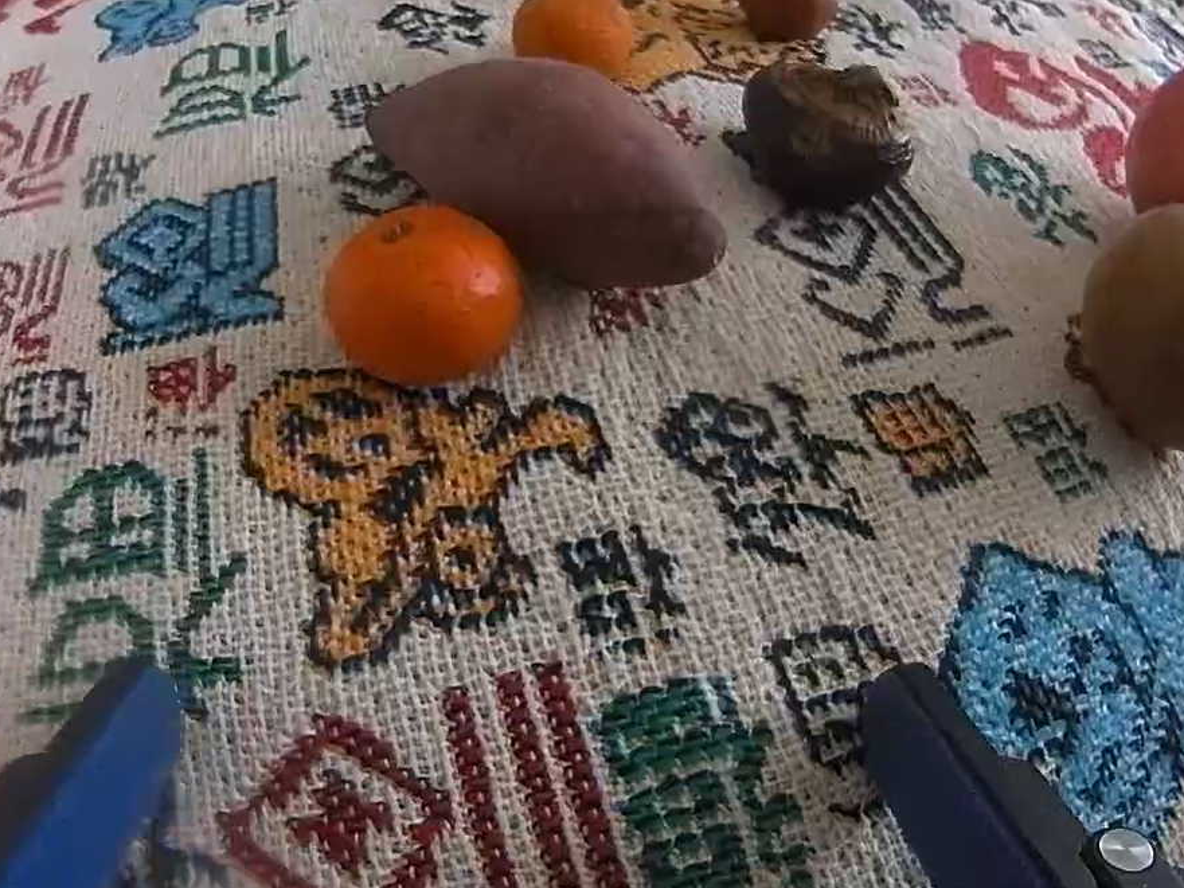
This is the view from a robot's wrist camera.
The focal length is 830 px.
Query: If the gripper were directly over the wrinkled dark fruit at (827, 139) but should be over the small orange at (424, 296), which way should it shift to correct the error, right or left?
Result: left
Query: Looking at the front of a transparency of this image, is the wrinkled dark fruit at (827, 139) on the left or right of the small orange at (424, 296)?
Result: right
